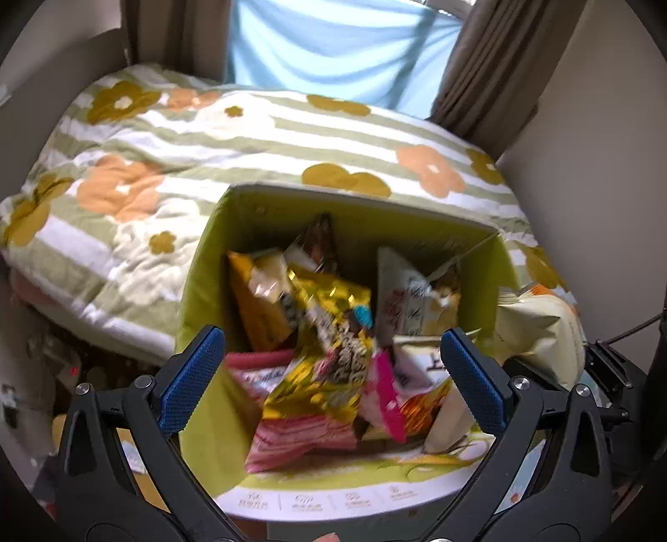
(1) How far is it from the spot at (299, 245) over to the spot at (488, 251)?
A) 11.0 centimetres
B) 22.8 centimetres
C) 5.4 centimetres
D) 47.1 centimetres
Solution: B
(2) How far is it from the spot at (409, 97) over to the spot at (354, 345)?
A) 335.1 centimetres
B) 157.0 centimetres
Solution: B
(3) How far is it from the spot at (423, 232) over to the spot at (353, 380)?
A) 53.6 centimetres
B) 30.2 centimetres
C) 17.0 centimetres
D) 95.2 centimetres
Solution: C
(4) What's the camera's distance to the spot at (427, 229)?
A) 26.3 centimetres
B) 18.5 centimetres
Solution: A
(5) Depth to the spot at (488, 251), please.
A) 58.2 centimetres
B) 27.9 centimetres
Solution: B
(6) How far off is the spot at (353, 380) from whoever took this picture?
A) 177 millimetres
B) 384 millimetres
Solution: A
